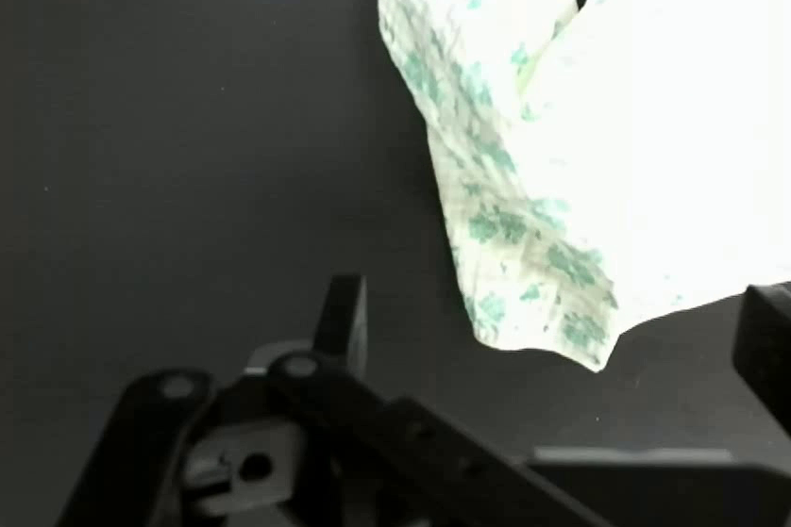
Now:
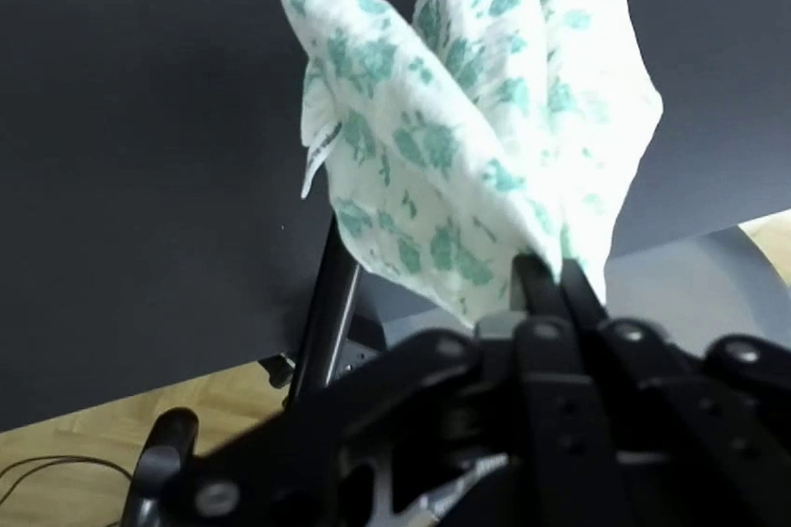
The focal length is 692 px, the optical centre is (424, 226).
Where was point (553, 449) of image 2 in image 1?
on the gripper
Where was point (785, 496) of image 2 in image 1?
on the gripper
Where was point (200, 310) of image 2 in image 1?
out of view
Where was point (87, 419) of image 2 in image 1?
out of view
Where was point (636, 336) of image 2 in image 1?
on the gripper
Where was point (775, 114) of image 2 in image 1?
out of view
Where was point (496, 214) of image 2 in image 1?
moved
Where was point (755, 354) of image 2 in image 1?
on the gripper
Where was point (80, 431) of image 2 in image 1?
out of view
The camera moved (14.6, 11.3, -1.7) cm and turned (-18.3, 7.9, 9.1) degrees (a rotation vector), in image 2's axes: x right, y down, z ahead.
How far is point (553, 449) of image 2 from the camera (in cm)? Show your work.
In image 1: it moves with the camera, so can't triangulate
Depth by eye ≈ 8.8 cm
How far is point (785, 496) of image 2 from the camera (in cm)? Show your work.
In image 1: it moves with the camera, so can't triangulate
Depth by eye ≈ 7.8 cm
